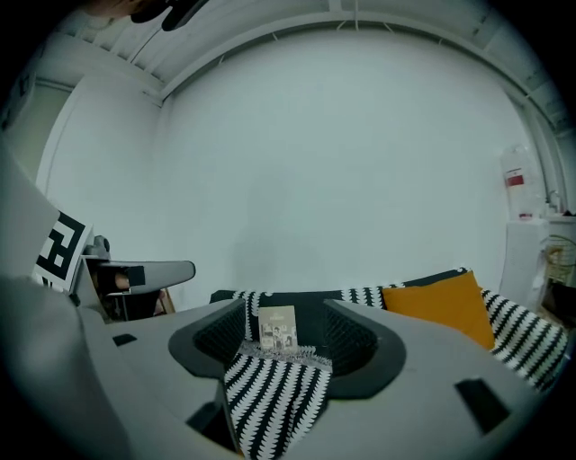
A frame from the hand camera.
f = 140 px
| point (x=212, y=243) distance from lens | 79.6 centimetres. |
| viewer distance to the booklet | 53.2 centimetres. |
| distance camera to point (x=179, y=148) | 85.5 centimetres. |
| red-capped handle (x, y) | No red-capped handle in this image. |
